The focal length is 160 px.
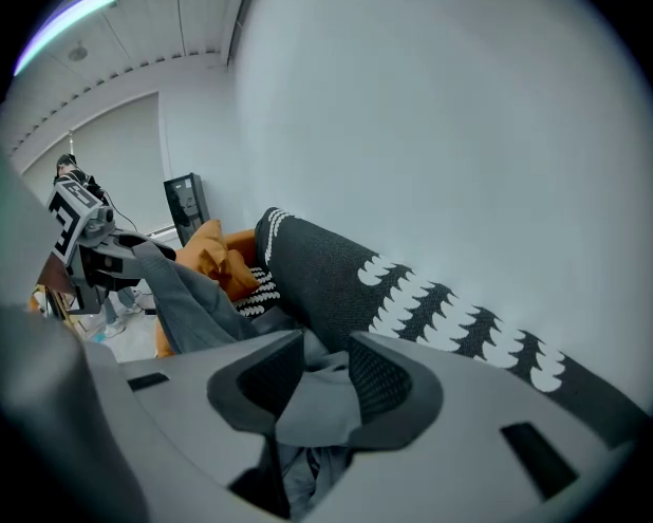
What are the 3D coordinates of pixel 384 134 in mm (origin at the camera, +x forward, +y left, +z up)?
(208, -94, 206)

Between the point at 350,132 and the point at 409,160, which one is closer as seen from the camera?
the point at 409,160

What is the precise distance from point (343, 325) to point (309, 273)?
15.3 centimetres

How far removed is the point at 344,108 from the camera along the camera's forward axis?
0.844 feet

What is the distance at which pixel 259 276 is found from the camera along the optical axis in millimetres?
739

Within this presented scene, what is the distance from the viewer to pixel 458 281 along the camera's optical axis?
169 mm

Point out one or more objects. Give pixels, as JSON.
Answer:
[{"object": "ceiling light", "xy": [69, 21]}]

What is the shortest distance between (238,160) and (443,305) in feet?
8.14

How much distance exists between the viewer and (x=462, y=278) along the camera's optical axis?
16.4 cm

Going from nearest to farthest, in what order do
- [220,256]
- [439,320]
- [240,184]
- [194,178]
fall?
[439,320]
[220,256]
[194,178]
[240,184]

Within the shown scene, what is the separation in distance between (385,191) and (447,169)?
0.337 ft

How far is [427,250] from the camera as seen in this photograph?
0.655ft

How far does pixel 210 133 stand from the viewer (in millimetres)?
1446

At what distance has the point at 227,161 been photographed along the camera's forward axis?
1693mm

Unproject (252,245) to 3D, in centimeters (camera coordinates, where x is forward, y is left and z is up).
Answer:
(81.5, 40.3, 8.4)

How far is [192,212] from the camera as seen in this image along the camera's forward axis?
1521 millimetres

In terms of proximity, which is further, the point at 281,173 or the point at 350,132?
the point at 281,173

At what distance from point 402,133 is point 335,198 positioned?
0.641 feet
